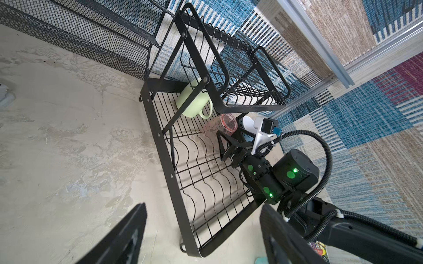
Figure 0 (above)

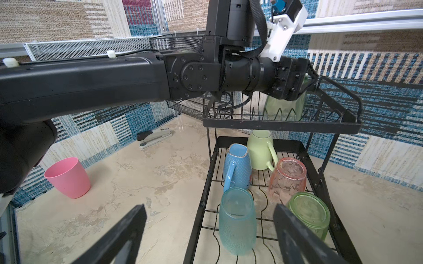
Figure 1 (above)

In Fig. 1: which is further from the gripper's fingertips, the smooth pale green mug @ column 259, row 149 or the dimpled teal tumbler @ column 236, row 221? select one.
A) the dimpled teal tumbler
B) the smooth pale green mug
B)
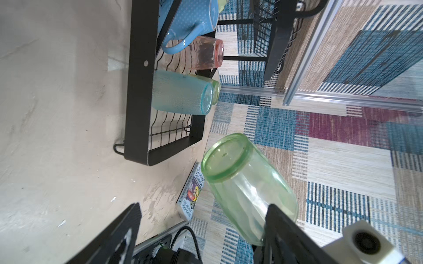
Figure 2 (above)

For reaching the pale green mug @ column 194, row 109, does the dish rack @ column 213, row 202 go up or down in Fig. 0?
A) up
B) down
A)
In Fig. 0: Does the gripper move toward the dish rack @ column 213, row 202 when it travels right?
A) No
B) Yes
B)
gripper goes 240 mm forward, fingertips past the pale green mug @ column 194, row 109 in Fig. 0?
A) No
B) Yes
A)
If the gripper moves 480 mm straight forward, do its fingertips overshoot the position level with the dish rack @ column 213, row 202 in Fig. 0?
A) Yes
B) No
A)
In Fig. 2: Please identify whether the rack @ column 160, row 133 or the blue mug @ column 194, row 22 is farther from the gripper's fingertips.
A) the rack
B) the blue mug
A)
